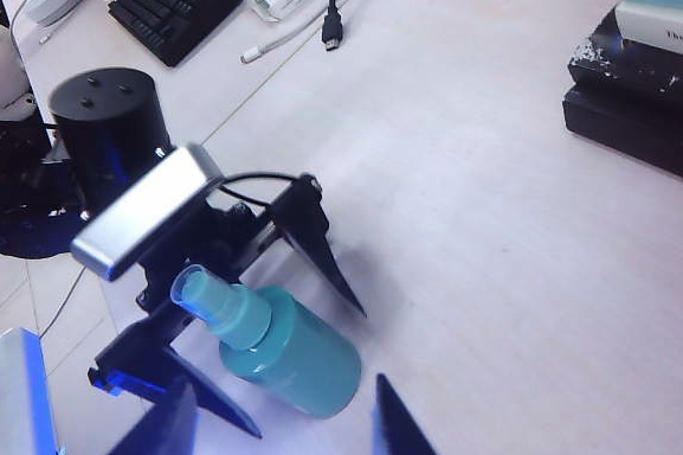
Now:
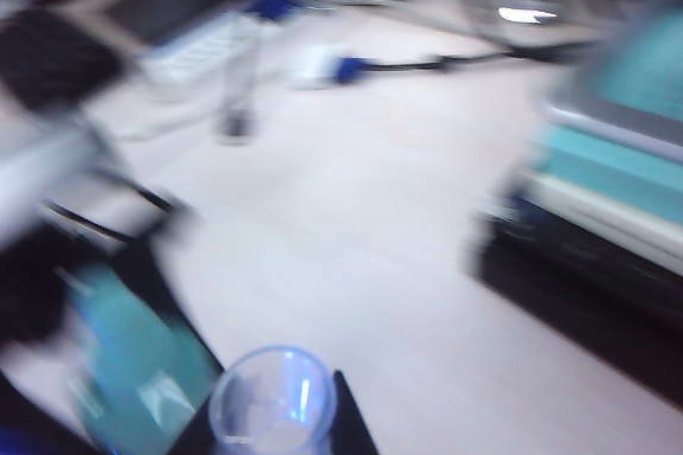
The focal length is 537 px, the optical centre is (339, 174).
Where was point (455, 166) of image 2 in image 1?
[548, 26]
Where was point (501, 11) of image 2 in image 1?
out of view
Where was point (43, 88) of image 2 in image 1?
[171, 28]
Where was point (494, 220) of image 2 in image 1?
[574, 64]
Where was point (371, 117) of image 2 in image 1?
out of view
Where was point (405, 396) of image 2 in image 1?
[495, 239]
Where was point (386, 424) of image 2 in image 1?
[477, 264]
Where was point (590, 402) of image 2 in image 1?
[682, 225]
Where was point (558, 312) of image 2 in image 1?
[648, 144]
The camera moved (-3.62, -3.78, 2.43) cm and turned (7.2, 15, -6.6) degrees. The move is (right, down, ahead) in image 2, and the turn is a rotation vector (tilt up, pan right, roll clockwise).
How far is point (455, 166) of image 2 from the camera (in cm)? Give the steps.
Same point in image 1: (548, 26)
Lens distortion: small
Corrected for the turn = (548, 26) rotated by (-7.2, -15, 6.6) degrees = (405, 119)
Parallax in x = 405 - 455 = -50 px
Pixels from centre = 405 - 339 = 66 px
Depth = (focal length * move right - pixels from centre * move ahead) / parallax = (537 * (-3.62) - 66 * 2.43) / (-50) = (-1943.94 - 160.38) / (-50) = -2104.32 / (-50) = 42.1 cm
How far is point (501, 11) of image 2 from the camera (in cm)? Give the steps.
Same point in image 1: out of view, so can't triangulate
Depth ~ 50.1 cm
